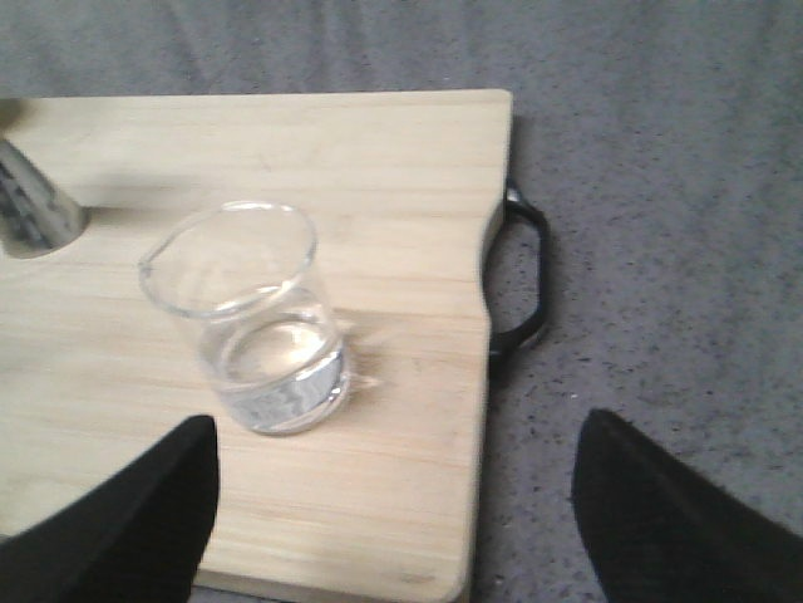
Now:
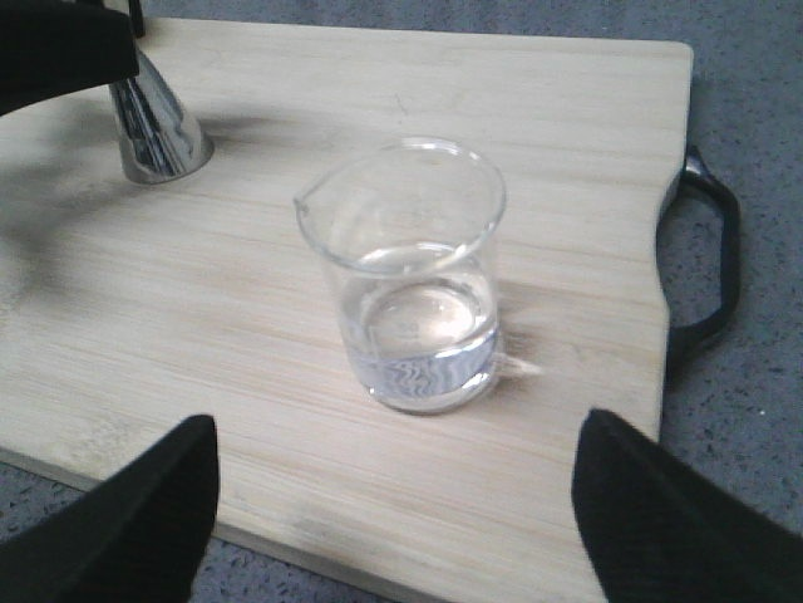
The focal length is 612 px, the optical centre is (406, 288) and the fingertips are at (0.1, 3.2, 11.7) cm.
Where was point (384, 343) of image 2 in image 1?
[243, 377]
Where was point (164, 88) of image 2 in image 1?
[32, 168]
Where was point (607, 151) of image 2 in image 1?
[441, 189]
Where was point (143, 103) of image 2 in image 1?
[14, 184]
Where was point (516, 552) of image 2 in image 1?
[364, 537]
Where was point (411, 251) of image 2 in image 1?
[249, 295]
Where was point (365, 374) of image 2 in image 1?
[231, 407]
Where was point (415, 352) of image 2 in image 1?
[270, 380]
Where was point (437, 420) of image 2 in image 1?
[299, 438]
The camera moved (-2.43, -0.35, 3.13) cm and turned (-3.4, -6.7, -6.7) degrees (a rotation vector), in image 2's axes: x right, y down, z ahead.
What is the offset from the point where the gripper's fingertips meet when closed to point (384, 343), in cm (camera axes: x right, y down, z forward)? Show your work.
Same point in image 1: (243, 377)
Lens distortion: small
Without the rotation = (243, 377) rotated by (3.4, 6.7, 6.7) degrees = (311, 324)
Disparity in x = 311 − 384 = -73 px
Pixels from centre = 311 − 406 = -95 px
Depth = (focal length × move right − pixels from centre × move ahead) ÷ disparity = (612 × (-2.43) − (-95) × 3.13) ÷ (-73) = (-1487.16 − (-297.35)) ÷ (-73) = -1189.81 ÷ (-73) = 16.3 cm
Right of the camera = (x − centre x) × depth ÷ focal length = (384 − 406) × 16.3 ÷ 612 = -0.6 cm
Down from the camera = (y − centre y) × depth ÷ focal length = (343 − 288) × 16.3 ÷ 612 = 1.5 cm
Offset = (right, down, depth) − fingertips = (-0.6, 1.5, 16.3) − (0.1, 3.2, 11.7) = (-0.7, -1.7, 4.6) cm
Would closing now pinch that exact spot? no
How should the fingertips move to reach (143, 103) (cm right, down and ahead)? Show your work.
Same point in image 1: (14, 184)
Lens distortion: small
Without the rotation = (14, 184) rotated by (3.4, 6.7, 6.7) degrees = (119, 115)
Disparity in x = 119 − 143 = -24 px
Pixels from centre = 119 − 406 = -287 px
Depth = (focal length × move right − pixels from centre × move ahead) ÷ disparity = (612 × (-2.43) − (-287) × 3.13) ÷ (-24) = (-1487.16 − (-898.31)) ÷ (-24) = -588.85 ÷ (-24) = 24.5 cm
Right of the camera ≈ -10.4 cm
Down from the camera ≈ -7.2 cm
Offset = (right, down, depth) − fingertips = (-10.4, -7.2, 24.5) − (0.1, 3.2, 11.7) = (-10.5, -10.4, 12.8) cm
Would closing now pinch that exact spot? no
